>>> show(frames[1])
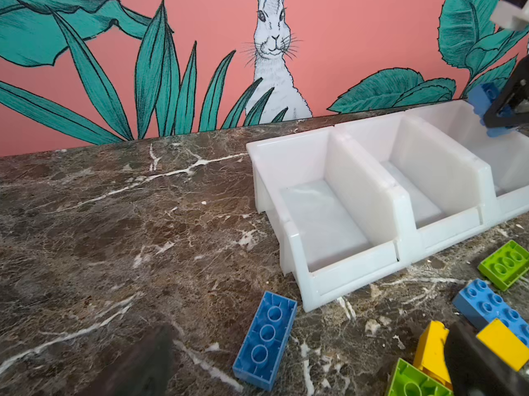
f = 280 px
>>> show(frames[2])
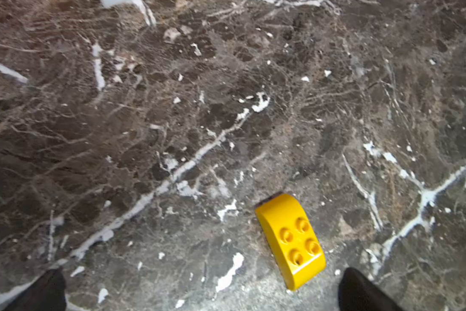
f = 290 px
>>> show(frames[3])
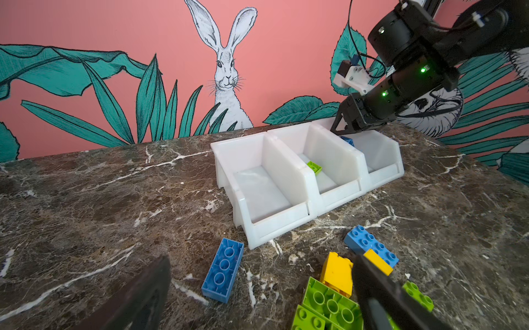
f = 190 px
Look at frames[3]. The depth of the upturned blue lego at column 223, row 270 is 23.1 cm.
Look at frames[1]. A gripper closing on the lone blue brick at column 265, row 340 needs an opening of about 3.4 cm.
